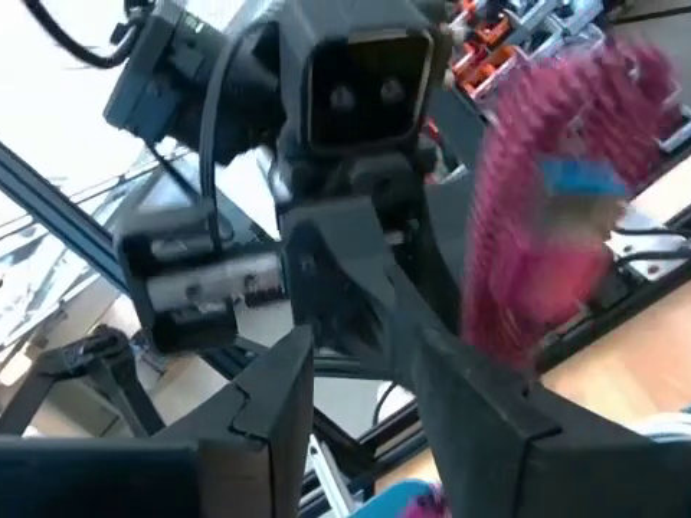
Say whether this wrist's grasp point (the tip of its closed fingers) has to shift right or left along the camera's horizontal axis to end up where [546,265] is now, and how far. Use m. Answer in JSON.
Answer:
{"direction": "right", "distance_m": 0.038}

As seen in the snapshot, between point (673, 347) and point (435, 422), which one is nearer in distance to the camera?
point (435, 422)

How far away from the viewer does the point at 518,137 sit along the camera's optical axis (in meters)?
0.09

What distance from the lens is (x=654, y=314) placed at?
0.46m

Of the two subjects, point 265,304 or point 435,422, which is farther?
point 265,304

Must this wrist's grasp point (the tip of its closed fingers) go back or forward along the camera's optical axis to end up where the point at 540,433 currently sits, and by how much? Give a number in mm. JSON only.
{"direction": "back", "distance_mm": 49}

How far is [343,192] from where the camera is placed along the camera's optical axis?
0.18m

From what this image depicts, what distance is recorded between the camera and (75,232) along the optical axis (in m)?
0.47

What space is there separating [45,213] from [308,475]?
487 mm

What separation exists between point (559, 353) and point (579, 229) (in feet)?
1.49

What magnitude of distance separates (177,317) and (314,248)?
59mm

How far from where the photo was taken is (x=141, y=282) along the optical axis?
153mm

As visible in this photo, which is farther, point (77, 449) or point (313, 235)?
point (313, 235)

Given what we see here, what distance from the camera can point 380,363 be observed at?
5.92 inches

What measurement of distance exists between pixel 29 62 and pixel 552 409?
12.447 feet

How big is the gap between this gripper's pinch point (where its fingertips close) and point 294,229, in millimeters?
54

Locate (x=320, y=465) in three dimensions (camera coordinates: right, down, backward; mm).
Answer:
(-31, 247, -555)

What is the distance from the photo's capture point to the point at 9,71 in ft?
9.54

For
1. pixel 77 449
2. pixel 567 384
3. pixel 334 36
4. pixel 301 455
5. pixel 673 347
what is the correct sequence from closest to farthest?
pixel 77 449, pixel 301 455, pixel 334 36, pixel 673 347, pixel 567 384

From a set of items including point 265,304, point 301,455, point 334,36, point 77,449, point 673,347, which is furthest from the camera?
point 673,347

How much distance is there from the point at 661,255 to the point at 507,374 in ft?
1.58

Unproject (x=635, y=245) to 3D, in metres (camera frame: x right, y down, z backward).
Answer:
(0.298, -0.014, -0.497)

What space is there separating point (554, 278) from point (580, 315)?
0.45 meters

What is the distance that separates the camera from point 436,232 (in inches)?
6.20

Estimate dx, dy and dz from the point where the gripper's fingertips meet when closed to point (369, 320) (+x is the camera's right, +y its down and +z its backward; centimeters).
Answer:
(0.4, 0.1, -4.7)

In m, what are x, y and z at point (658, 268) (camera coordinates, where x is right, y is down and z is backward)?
(0.301, 0.009, -0.466)

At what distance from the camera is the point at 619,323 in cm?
48.0
